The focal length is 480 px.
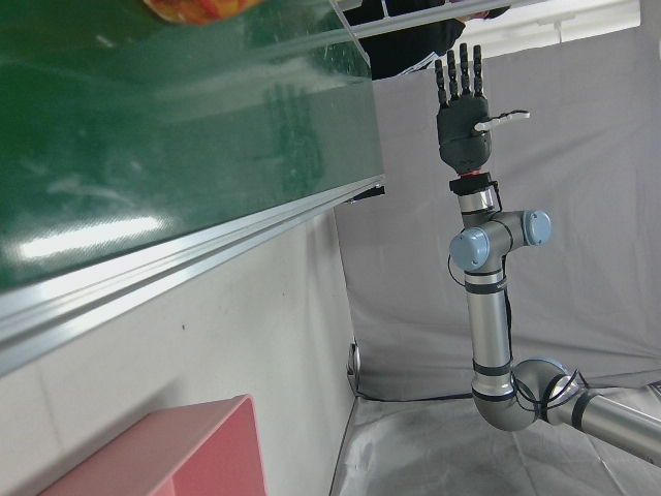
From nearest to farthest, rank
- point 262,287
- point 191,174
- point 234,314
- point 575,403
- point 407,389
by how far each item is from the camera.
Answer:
1. point 191,174
2. point 234,314
3. point 262,287
4. point 575,403
5. point 407,389

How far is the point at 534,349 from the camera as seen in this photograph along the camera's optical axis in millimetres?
1433

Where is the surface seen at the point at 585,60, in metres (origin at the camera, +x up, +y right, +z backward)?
(0.510, 0.689, -1.293)

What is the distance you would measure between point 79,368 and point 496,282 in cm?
77.7

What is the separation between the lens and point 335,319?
1.337 m

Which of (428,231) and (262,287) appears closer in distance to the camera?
(262,287)

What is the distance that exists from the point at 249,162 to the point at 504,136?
1.236m

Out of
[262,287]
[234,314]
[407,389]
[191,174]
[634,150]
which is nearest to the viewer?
[191,174]

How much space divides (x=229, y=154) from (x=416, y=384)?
4.504 ft

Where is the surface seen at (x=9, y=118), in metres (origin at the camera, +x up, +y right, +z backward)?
(0.034, -0.084, -0.123)

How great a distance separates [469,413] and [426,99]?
91.4 centimetres

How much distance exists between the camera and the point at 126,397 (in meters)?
0.454

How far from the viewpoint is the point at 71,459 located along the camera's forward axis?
38.1cm

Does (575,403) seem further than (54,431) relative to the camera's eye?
Yes

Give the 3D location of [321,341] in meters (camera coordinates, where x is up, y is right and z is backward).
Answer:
(-0.231, -0.026, -1.173)

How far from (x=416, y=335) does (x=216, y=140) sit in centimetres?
134.6

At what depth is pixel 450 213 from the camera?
1437mm

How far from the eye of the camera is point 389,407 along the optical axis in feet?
4.680

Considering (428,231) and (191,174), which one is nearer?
(191,174)

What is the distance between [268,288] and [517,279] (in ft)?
2.861

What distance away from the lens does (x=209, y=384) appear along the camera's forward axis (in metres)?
0.611

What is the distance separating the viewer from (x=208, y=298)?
634mm

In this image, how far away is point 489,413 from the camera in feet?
3.323
